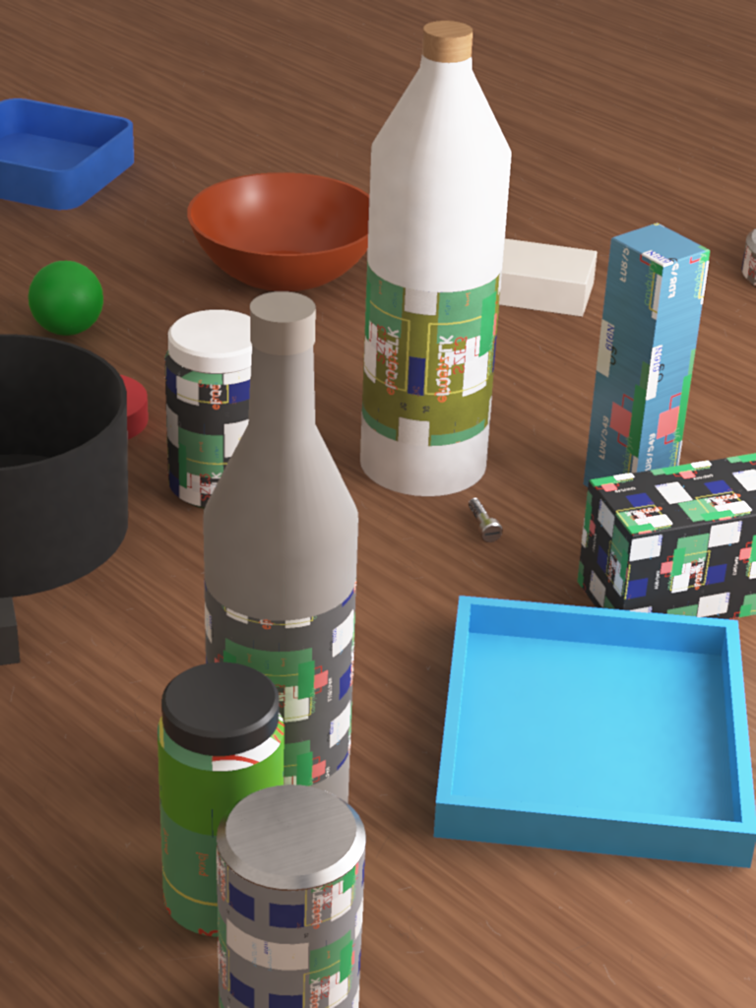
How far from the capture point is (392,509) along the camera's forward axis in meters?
1.27

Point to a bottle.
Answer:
(286, 551)

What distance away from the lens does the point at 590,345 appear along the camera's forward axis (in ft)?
4.84

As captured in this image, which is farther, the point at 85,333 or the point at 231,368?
the point at 85,333

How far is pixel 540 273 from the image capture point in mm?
1509

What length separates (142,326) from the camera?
1.48m

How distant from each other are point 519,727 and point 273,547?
0.25 meters

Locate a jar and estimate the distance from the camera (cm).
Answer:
[211,775], 88.2 cm

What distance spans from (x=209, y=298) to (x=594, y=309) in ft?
1.01

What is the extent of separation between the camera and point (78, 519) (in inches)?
46.12

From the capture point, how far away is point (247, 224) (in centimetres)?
158.8

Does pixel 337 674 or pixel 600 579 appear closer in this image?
pixel 337 674

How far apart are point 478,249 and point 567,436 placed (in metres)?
0.21

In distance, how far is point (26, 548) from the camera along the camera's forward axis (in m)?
1.16

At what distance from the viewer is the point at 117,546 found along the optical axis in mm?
1224

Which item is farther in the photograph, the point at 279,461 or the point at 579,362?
the point at 579,362

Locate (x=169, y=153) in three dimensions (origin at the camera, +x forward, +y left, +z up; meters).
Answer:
(1.754, 0.192, 0.324)

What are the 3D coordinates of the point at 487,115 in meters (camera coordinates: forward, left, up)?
(1.173, -0.068, 0.240)

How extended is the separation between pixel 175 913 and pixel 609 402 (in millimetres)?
485
